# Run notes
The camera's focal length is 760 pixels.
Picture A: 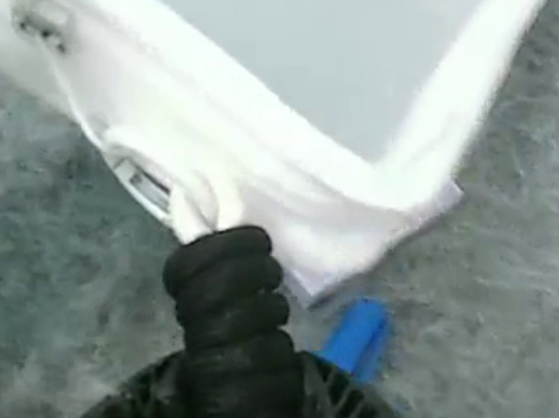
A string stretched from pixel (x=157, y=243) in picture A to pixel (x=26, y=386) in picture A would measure 57 millimeters.
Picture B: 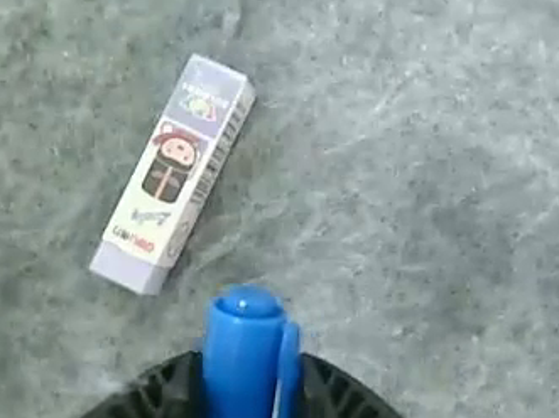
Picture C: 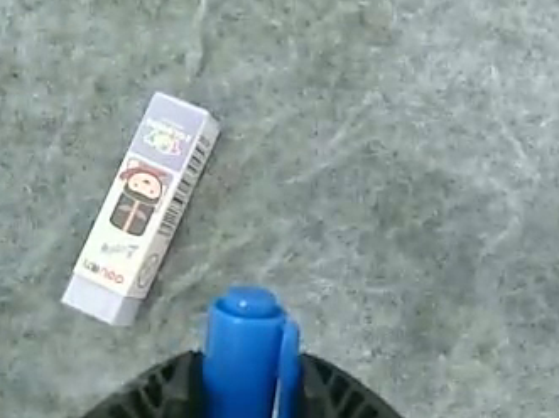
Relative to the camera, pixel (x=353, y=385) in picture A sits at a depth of 120 millimeters.
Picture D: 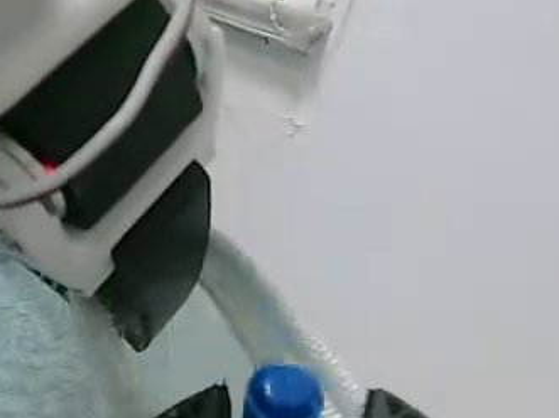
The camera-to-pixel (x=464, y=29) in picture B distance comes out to 204 millimeters.
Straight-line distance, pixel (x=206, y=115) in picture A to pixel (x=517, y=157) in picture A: 153 millimeters.
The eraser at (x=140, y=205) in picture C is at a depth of 198 millimeters.
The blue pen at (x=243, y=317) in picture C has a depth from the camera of 122 millimeters.
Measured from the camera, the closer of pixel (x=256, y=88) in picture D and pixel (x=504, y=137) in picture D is pixel (x=504, y=137) in picture D.
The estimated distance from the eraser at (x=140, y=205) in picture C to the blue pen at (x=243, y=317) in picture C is 84 millimeters.
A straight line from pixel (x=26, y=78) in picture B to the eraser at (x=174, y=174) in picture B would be 57 millimeters long.
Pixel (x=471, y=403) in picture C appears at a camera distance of 195 millimeters.
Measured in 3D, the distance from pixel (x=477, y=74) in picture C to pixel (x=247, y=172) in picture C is 68 millimeters.
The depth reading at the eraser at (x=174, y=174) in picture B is 193 millimeters.
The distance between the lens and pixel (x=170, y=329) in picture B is 204 millimeters.
